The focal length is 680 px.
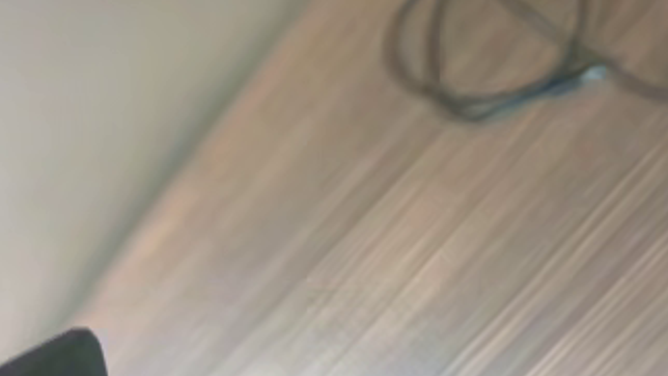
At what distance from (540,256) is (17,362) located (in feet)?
0.89

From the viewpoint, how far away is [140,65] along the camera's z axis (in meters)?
0.41

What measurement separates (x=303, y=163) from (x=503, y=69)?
5.23 inches

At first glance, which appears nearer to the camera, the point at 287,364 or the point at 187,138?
the point at 287,364

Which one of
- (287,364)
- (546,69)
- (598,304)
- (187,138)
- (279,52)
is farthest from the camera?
(187,138)

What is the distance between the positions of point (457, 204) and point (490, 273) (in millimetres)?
40

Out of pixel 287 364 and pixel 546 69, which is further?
pixel 287 364

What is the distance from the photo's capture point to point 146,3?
38.1 centimetres

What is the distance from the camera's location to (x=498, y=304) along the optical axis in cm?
32.9

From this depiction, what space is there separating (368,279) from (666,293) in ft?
0.51

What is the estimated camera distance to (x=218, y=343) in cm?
42.5

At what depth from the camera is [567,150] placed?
320 mm

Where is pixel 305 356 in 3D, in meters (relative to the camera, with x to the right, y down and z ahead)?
(-0.014, 0.092, 0.388)

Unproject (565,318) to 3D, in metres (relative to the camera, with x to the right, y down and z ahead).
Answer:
(0.108, 0.061, 0.310)

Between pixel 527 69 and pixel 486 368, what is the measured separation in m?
0.15

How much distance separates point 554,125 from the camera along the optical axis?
0.33 m

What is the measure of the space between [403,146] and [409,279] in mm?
72

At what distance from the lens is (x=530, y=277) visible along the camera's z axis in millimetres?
322

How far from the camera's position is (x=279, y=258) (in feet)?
1.34

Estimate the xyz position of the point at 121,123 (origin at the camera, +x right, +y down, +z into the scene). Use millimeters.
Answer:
(-127, -40, 429)

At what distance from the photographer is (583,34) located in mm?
322

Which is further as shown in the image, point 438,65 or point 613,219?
point 438,65

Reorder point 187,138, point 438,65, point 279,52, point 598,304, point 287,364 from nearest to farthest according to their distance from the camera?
point 598,304, point 438,65, point 287,364, point 279,52, point 187,138
